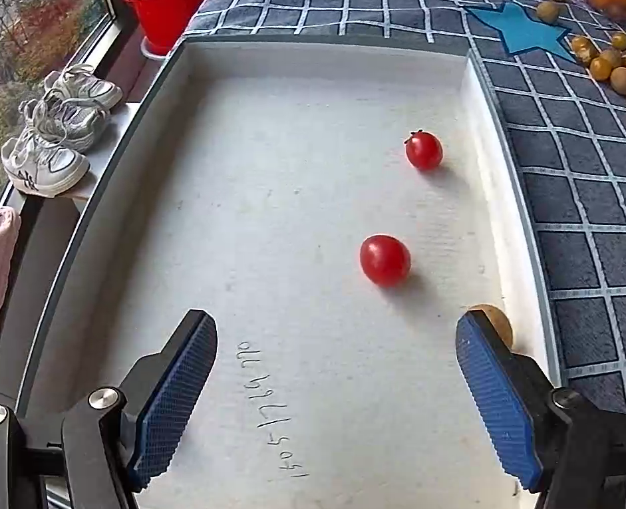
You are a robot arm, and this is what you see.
Does pixel column 134, row 241 appear deeper in the image than pixel column 128, row 416? Return a boolean. True
Tell me how far it is between pixel column 313, row 120 and pixel column 8, row 186. Measure in cm. No need to be exact. Around 85 cm, point to point.
How far does pixel column 134, row 241 sit from pixel column 128, row 416 in cm? No need to be exact. About 15 cm apart.
What depth would a depth sensor at the camera report for pixel column 313, row 120 in cm? No need to be exact. 25 cm, roughly.
Compute the norm of the vector from pixel column 388, row 229 to pixel column 317, row 372. Measure in cm. No need to be exact. Looks like 8 cm.
